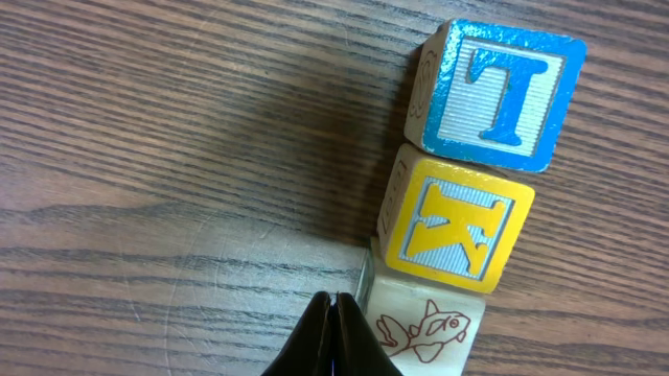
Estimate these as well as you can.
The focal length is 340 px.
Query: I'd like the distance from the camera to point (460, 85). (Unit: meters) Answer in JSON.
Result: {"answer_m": 0.075}
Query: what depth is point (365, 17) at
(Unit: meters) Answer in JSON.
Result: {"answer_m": 0.101}
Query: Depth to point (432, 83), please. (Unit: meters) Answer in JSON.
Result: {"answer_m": 0.077}
